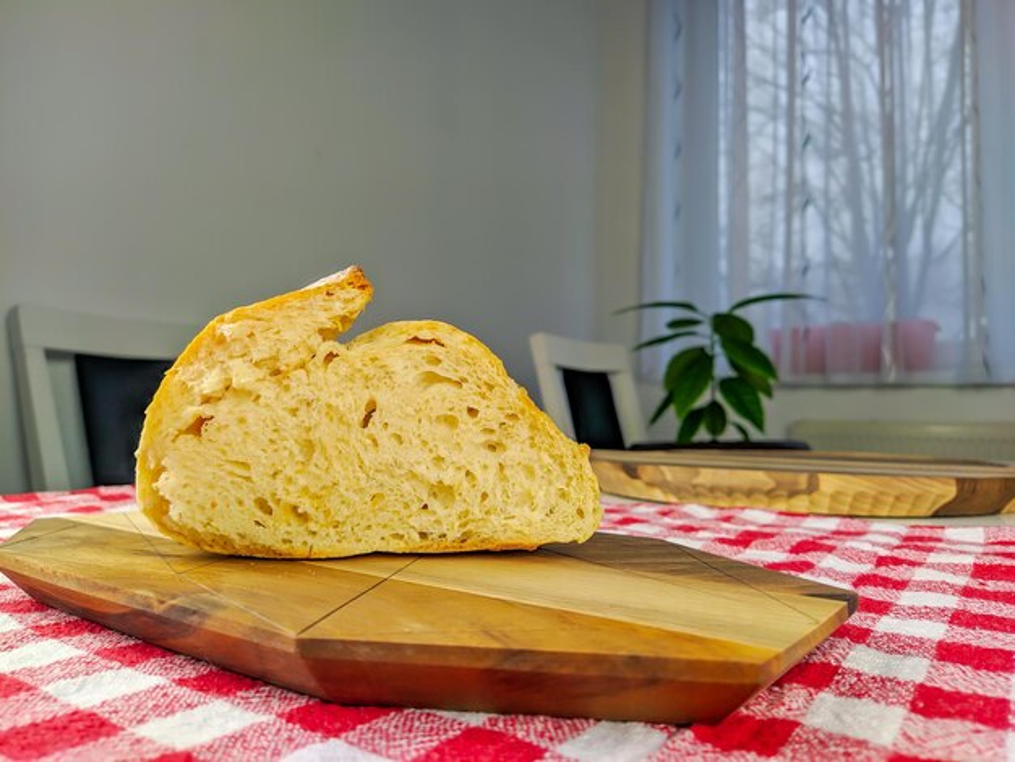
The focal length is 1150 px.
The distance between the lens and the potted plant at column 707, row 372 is 242.1 cm.
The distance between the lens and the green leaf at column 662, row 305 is 247.1 cm.
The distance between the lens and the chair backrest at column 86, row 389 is 175.6 cm.
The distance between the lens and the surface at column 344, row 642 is 89.2 cm.
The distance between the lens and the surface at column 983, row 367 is 245.2 cm.
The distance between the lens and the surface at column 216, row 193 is 212.6 cm.
